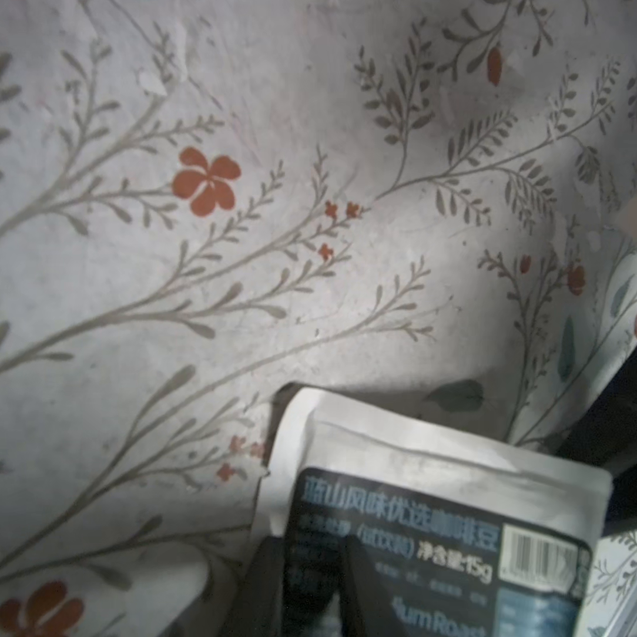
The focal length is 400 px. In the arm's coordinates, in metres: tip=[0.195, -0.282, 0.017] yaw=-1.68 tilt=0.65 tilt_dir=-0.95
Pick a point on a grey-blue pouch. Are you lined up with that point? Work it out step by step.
Grey-blue pouch: at (446, 527)
Going straight down, the gripper lands at: (307, 553)
Error right in the image ~ 0.027 m
Error up in the image ~ 0.007 m
Image right, in the arm's axes = (cos(yaw), sin(yaw)) = (cos(-1.68), sin(-1.68)) = (-0.109, -0.994)
Image up, in the arm's axes = (-sin(yaw), cos(yaw)) = (0.994, -0.109)
Move = error right * image right + error up * image up = 0.027 * (-0.109, -0.994) + 0.007 * (0.994, -0.109) = (0.004, -0.028) m
Goal = tip + move = (0.195, -0.282) + (0.004, -0.028) = (0.199, -0.310) m
Distance to move = sqrt(0.004**2 + (-0.028)**2) = 0.028 m
Lined up (within 0.02 m)? 0.028 >= 0.02, so no
